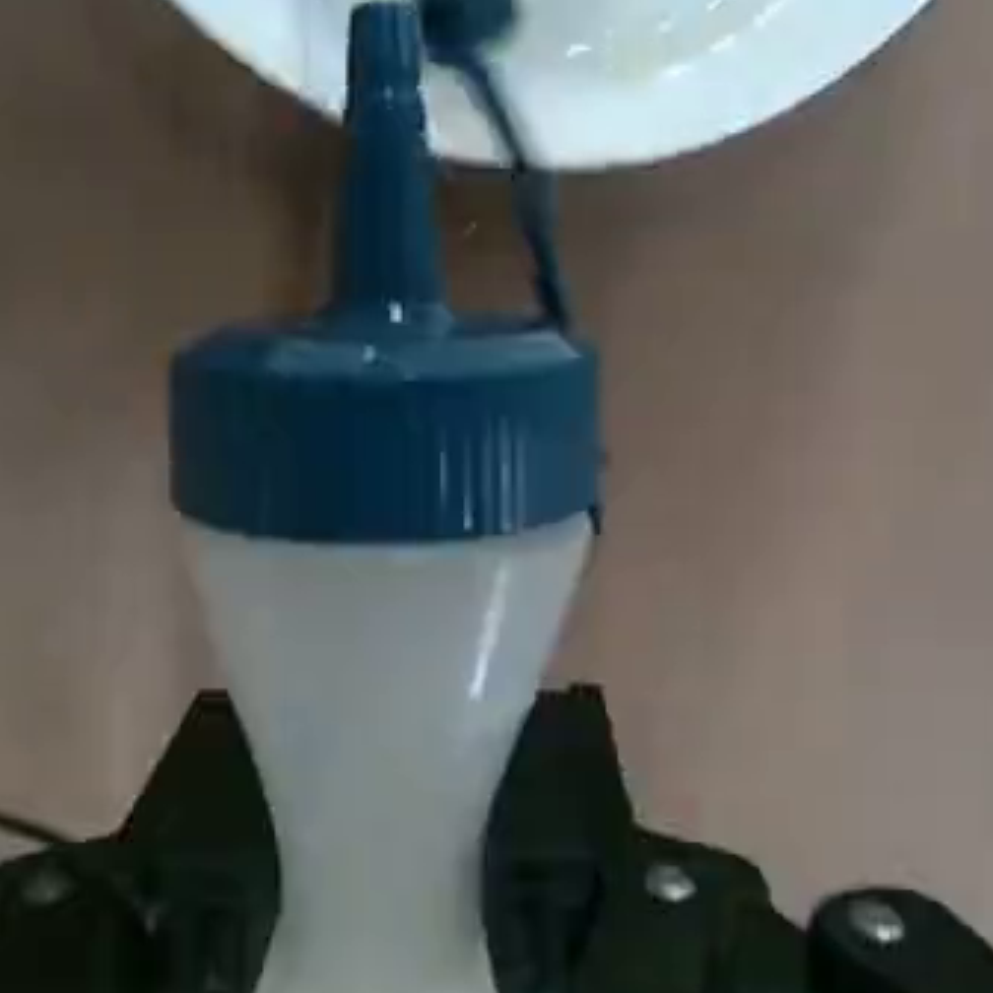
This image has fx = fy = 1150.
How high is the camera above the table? Approximately 0.207 m
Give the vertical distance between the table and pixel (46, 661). Approximately 0.000 m
